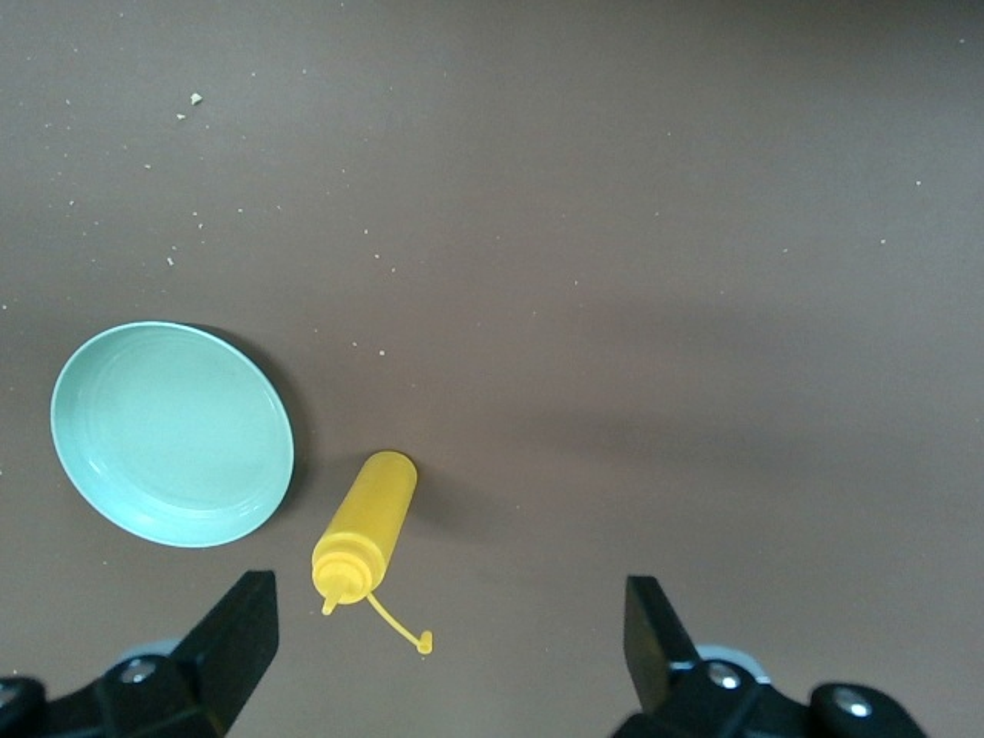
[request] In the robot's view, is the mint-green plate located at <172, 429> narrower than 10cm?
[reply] Nope
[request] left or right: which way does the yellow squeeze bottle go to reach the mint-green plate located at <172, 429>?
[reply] Left
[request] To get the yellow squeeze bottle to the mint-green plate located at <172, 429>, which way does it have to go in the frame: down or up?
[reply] Up
